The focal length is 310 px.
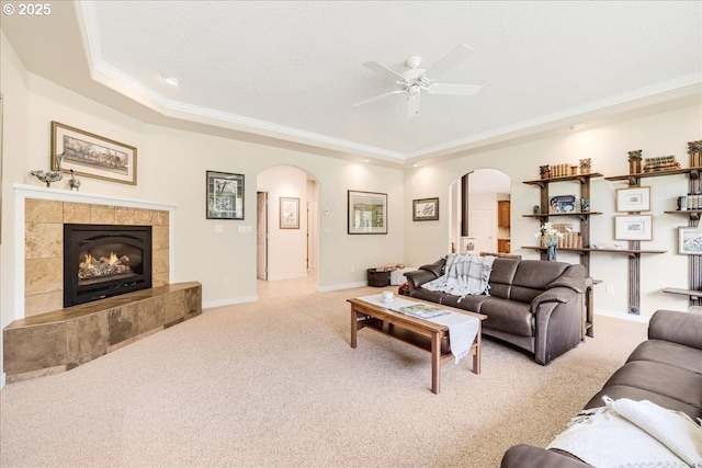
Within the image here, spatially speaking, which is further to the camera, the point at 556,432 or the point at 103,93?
the point at 103,93

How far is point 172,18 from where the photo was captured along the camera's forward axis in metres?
2.38

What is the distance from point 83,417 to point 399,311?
90.6 inches

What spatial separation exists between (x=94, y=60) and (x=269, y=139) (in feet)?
7.43

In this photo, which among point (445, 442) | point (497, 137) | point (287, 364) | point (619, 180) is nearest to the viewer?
point (445, 442)

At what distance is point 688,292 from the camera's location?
3482 millimetres

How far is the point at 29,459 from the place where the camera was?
5.25ft

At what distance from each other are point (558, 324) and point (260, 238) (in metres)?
6.25

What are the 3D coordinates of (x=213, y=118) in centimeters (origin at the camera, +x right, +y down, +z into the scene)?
(-189, -158, 422)

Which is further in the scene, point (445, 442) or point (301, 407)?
point (301, 407)

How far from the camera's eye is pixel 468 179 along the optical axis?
7.96 metres

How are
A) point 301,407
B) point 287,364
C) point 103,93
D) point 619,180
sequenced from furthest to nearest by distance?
point 619,180, point 103,93, point 287,364, point 301,407

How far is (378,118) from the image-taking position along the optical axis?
4.46 meters

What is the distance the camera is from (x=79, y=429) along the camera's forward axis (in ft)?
6.04

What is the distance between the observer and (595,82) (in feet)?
11.1

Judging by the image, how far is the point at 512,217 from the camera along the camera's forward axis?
16.9 feet

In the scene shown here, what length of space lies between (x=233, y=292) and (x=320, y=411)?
336cm

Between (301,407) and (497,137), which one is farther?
(497,137)

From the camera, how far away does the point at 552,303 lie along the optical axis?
2678 millimetres

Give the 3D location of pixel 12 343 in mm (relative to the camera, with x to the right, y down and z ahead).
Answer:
(-2632, 853, 2398)

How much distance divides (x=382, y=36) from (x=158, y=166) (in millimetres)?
3433

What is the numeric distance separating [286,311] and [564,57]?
14.3ft

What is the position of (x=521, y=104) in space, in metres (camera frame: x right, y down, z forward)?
(2.21, -1.67, 3.99)
